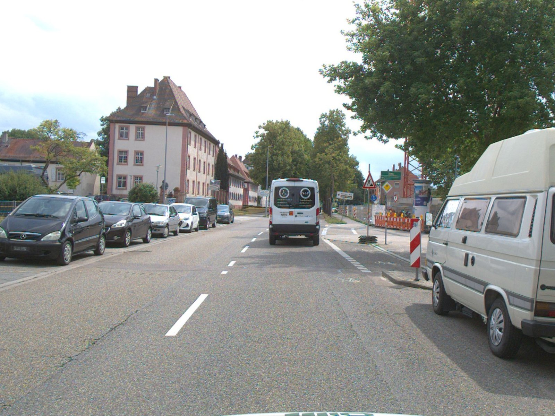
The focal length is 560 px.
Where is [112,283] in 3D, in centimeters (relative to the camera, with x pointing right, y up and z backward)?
(-314, -137, -1083)

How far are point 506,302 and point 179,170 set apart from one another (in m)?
74.6

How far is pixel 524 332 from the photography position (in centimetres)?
580

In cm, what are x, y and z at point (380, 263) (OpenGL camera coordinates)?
(301, -154, -1624)

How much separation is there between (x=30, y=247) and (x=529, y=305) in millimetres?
11053

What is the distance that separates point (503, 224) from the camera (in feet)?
21.5

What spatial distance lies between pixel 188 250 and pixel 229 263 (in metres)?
4.25

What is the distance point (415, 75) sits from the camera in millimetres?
18607

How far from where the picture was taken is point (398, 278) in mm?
11842

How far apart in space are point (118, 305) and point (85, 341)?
7.25 ft

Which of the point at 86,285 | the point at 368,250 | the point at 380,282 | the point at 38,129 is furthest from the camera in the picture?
the point at 38,129

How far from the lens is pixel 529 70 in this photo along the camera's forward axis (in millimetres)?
19069

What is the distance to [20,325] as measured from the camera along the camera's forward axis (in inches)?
282

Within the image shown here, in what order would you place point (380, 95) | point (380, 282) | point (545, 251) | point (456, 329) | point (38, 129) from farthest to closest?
point (38, 129)
point (380, 95)
point (380, 282)
point (456, 329)
point (545, 251)

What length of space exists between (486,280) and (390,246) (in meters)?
17.4

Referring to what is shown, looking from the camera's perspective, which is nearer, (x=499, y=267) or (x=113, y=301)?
(x=499, y=267)

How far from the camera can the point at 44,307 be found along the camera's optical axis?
8315 millimetres

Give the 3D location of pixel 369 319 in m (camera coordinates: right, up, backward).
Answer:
(1.29, -1.48, -7.79)

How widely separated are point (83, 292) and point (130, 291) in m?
0.79

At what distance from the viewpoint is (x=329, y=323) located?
7497 mm

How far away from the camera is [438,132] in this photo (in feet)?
64.8

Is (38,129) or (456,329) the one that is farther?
(38,129)

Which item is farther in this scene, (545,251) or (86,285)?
(86,285)
